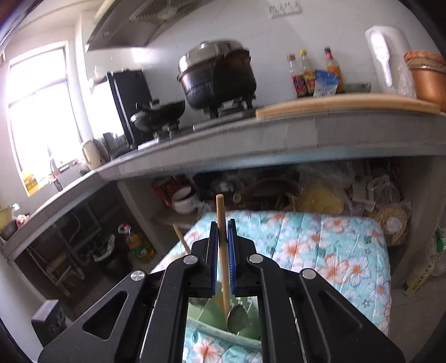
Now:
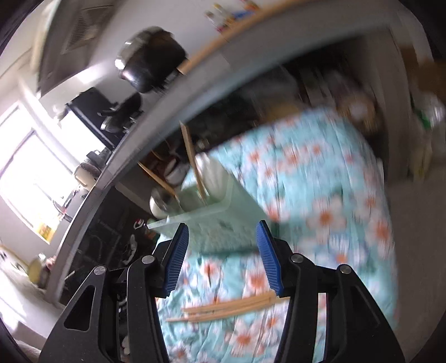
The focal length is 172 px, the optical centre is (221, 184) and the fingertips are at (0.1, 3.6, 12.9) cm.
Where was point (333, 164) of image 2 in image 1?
[365, 290]
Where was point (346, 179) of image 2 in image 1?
[370, 312]
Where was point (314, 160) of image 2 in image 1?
[351, 279]
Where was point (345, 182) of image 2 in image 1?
[369, 314]
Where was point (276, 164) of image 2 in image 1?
[314, 270]
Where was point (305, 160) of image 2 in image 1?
[343, 276]
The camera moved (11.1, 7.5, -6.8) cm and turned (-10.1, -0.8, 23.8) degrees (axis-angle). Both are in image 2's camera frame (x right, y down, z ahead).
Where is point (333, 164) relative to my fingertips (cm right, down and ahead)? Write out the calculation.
In image 1: (365, 290)
Lens distortion: too large to triangulate
Estimated depth: about 26.0 cm
Right of the camera: about 20.3 cm
Down from the camera: about -3.6 cm
Offset = (right, down, depth) - fingertips = (20.3, -3.6, 26.0) - (0.1, 3.6, 12.9) = (20.2, -7.2, 13.1) cm
Between the fingers? no
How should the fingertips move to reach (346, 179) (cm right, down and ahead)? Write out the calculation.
In image 1: (370, 312)
Lens distortion: too large to triangulate
Estimated depth: about 22.7 cm
Right of the camera: about 20.5 cm
Down from the camera: about -0.8 cm
Offset = (right, down, depth) - fingertips = (20.5, -0.8, 22.7) - (0.1, 3.6, 12.9) = (20.4, -4.4, 9.8) cm
Between the fingers? no
